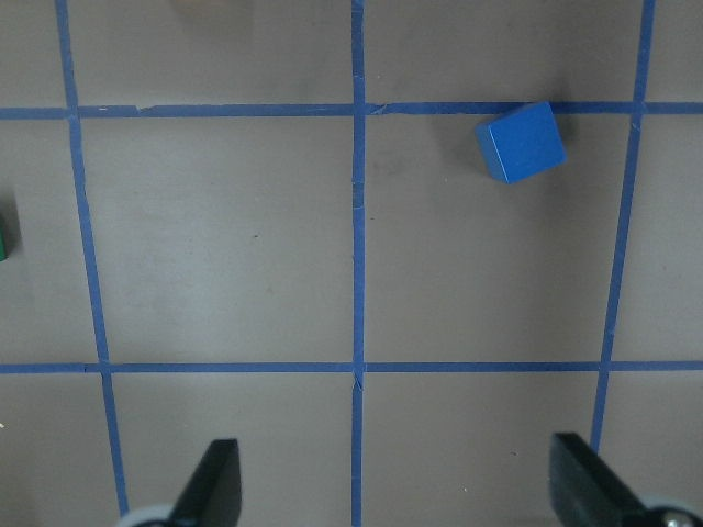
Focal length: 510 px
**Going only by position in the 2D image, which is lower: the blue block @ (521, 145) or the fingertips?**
The fingertips

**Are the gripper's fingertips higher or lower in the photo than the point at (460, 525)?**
Higher

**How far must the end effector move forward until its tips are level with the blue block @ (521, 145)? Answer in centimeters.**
About 24.7 centimeters

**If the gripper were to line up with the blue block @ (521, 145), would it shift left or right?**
Right

